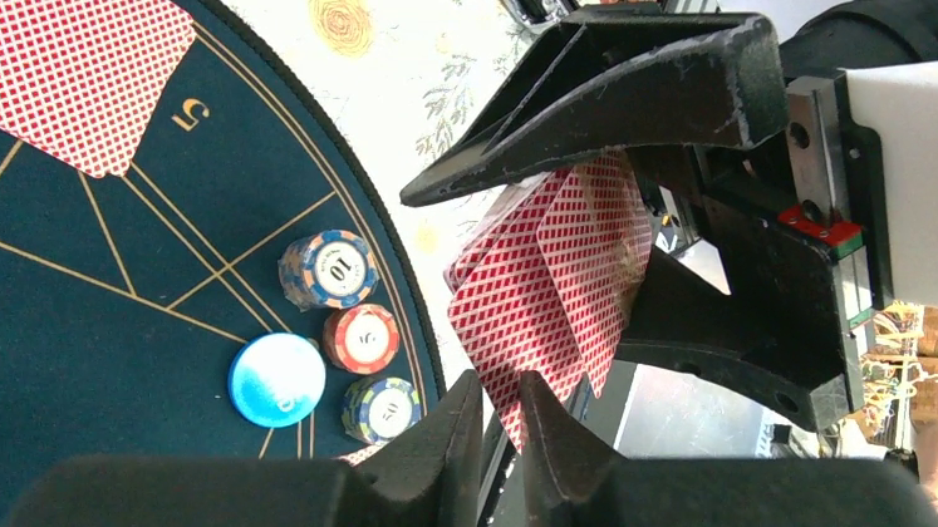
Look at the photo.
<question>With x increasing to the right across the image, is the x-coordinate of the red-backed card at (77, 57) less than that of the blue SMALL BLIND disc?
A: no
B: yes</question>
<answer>B: yes</answer>
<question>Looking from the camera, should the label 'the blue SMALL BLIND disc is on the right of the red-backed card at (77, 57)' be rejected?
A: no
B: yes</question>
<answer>A: no</answer>
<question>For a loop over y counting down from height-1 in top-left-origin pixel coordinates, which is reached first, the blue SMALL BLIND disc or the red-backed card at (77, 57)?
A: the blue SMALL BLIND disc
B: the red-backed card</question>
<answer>A: the blue SMALL BLIND disc</answer>
